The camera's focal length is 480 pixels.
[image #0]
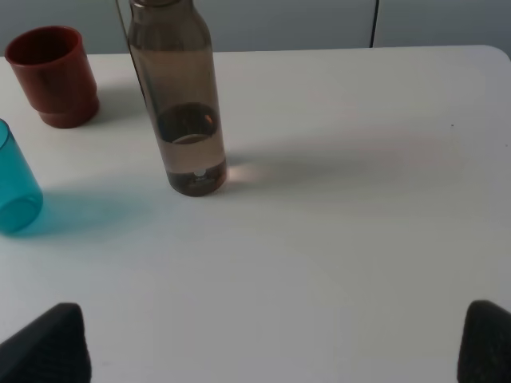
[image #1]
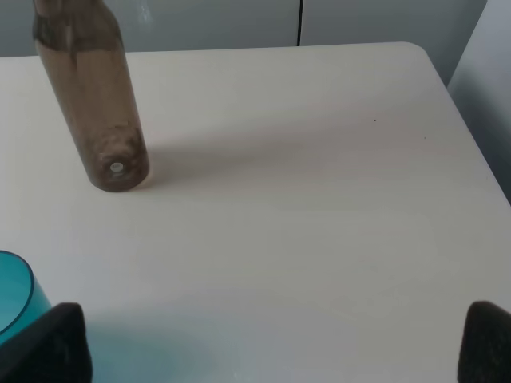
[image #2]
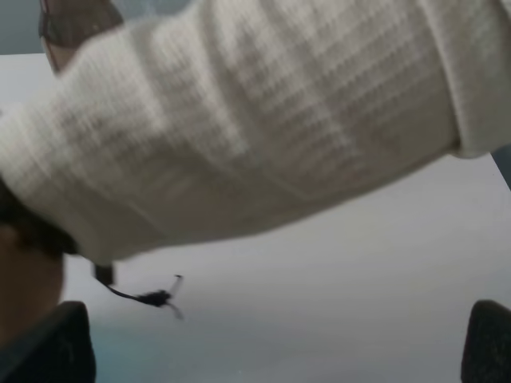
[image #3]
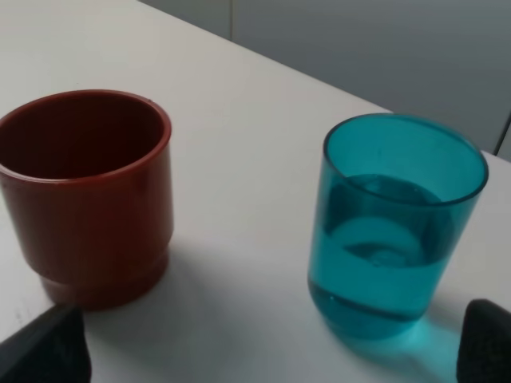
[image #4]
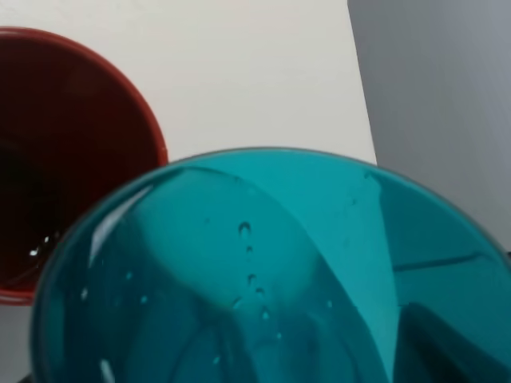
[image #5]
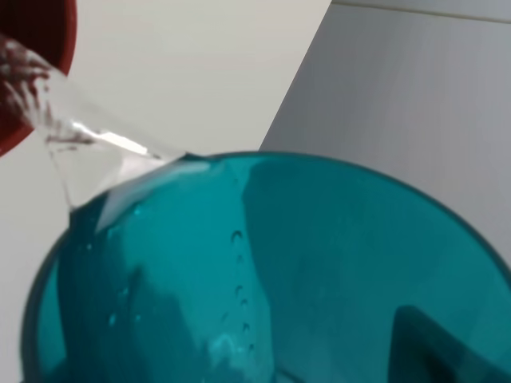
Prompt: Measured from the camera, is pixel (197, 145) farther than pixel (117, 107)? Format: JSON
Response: {"result": true}

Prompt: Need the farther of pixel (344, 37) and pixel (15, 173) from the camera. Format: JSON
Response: {"result": "pixel (344, 37)"}

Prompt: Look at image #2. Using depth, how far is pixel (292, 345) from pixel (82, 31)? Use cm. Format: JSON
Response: {"result_cm": 28.5}

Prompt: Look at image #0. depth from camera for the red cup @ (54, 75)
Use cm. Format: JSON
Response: {"result_cm": 50.0}

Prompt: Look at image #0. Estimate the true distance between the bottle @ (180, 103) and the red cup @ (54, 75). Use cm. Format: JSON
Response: {"result_cm": 18.7}

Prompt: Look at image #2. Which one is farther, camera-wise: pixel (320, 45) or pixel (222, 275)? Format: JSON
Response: {"result": "pixel (222, 275)"}

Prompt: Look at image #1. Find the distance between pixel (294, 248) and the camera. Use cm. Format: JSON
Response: {"result_cm": 44.6}

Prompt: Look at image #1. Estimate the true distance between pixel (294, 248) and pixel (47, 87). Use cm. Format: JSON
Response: {"result_cm": 36.3}

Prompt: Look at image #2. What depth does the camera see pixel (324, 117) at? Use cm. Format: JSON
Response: {"result_cm": 17.6}

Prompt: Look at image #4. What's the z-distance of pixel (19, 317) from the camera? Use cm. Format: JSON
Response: {"result_cm": 22.2}

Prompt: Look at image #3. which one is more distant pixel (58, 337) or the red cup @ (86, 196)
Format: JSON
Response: {"result": "red cup @ (86, 196)"}

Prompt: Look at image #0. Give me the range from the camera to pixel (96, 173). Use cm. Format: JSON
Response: {"result_cm": 50.4}

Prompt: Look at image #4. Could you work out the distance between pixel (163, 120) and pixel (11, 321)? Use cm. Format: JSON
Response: {"result_cm": 12.6}

